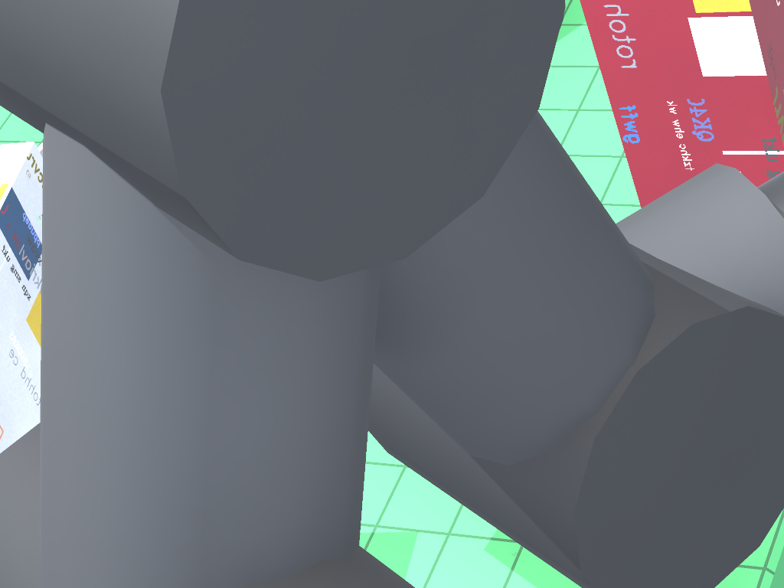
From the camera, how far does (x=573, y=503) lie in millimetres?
615

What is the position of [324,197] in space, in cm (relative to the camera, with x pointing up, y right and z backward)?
(1.8, -1.3, -43.7)

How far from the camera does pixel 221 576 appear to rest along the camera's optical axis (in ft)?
1.59

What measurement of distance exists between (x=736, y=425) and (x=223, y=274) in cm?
23.3

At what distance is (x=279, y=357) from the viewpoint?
468mm

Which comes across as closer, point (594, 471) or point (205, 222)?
point (205, 222)

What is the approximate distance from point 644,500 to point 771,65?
169mm

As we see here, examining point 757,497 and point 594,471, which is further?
point 757,497

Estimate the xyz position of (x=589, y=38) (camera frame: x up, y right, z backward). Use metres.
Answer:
(0.103, 0.079, -0.930)

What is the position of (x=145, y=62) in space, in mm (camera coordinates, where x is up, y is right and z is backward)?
(41, -44, -407)

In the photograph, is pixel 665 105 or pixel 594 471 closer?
pixel 594 471

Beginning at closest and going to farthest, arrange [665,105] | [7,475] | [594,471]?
[7,475]
[594,471]
[665,105]

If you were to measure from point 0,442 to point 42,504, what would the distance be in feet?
0.39

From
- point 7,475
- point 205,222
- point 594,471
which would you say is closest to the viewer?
point 205,222

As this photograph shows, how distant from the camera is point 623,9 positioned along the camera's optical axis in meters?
0.72

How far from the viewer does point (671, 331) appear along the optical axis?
61.6cm

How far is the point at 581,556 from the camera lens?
24.56 inches

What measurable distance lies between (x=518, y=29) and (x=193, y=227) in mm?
75

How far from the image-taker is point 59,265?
18.61 inches

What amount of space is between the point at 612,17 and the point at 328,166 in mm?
312

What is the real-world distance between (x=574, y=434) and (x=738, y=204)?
0.09 meters

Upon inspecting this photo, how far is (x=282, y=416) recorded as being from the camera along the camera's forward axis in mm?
474

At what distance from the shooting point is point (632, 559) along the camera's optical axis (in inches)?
25.13
